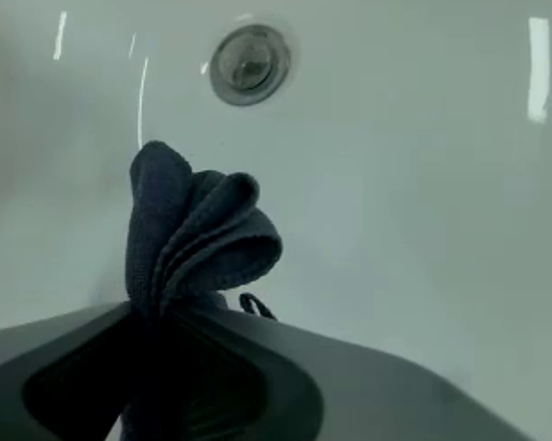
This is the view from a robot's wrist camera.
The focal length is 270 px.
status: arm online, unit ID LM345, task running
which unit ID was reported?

LM345

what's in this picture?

A gripper holds a bunched-up dark cloth over a glossy white basin with a round metal drain.

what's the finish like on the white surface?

smooth and glossy

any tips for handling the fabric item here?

Keep a firm pinch on the folds so it doesn't slip out of the jaws.

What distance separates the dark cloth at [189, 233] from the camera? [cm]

10.1

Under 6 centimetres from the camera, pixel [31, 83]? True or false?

False

